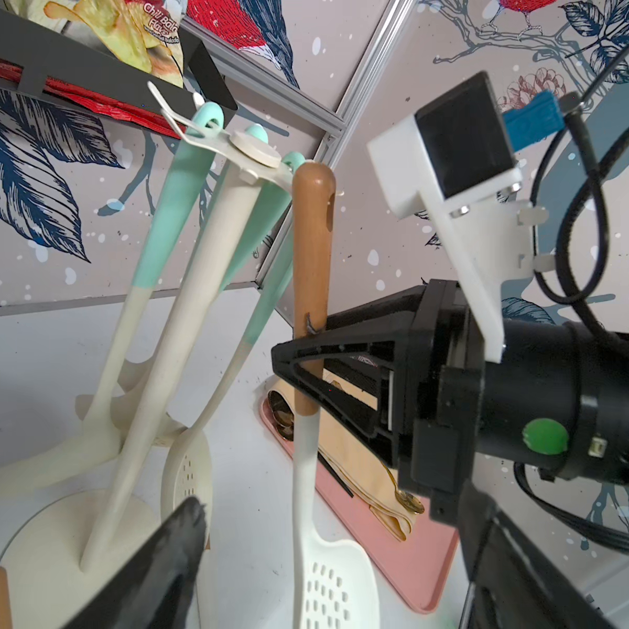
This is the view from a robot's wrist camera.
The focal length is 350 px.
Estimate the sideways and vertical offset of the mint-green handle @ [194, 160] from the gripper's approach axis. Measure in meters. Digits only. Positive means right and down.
(-0.074, -0.068)
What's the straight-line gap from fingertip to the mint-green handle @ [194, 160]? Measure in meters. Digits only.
0.173
